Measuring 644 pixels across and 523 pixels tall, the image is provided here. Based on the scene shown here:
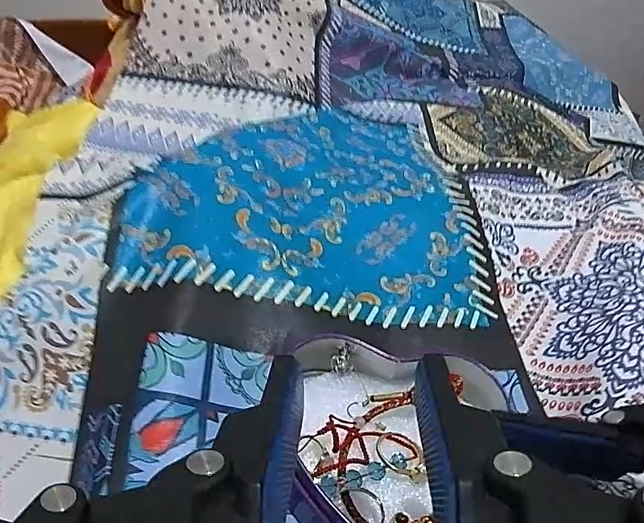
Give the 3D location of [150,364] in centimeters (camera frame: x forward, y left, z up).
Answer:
(20.3, 7.5, -4.5)

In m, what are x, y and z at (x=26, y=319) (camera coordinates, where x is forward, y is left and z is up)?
(0.212, 0.146, -0.029)

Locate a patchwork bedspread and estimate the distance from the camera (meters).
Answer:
[313,211], 0.300 meters

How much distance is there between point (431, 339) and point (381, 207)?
96 millimetres

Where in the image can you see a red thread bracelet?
(352, 434)

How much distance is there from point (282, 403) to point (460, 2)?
2.847 feet

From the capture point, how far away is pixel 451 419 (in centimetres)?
9.4

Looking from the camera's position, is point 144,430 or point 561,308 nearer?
point 144,430

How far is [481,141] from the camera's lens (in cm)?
45.5

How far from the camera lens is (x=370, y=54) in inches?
23.96

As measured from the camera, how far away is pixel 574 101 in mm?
683

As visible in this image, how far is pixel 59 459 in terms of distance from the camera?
0.621 feet

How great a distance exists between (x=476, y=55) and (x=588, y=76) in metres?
0.213

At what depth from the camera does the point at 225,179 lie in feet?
0.913

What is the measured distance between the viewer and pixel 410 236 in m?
0.299

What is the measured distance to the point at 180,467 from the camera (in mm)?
81

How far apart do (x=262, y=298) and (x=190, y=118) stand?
303mm

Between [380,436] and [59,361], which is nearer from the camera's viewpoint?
[380,436]

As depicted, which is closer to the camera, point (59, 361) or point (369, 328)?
point (59, 361)
